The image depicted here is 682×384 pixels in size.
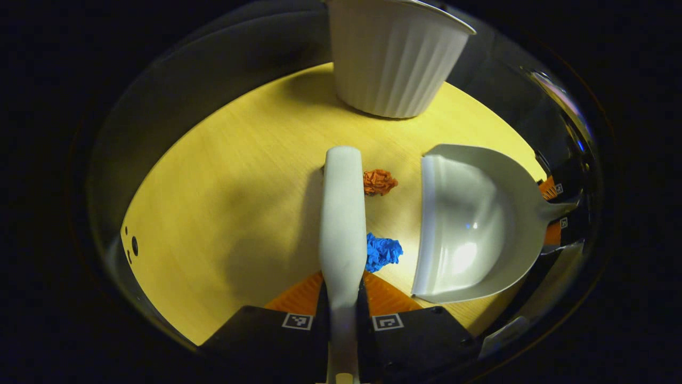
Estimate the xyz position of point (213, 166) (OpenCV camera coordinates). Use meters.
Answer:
(-0.188, -0.050, 0.197)

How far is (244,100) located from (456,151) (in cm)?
38.8

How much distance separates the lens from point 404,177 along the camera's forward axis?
0.649ft

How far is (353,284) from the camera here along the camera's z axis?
9.7 centimetres

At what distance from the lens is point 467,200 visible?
0.180m

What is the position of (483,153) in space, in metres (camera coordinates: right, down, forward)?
(0.193, -0.066, 0.163)

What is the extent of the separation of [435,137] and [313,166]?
19.2cm

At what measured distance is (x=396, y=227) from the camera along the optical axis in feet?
0.573

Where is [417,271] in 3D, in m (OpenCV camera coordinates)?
(0.084, 0.092, 0.155)

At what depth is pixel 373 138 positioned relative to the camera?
220 millimetres

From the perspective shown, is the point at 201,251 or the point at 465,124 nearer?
the point at 201,251

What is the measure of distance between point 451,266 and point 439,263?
19 millimetres

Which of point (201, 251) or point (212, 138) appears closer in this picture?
point (201, 251)

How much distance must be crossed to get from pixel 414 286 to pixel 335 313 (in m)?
0.106

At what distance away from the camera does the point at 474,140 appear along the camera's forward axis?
22.0cm

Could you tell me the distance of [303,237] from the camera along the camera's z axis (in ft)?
0.556

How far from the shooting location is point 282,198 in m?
0.187

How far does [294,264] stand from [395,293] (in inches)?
4.17

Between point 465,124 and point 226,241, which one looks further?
point 465,124

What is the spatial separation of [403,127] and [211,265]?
0.348 metres

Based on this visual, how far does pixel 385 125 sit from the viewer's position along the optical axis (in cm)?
22.9
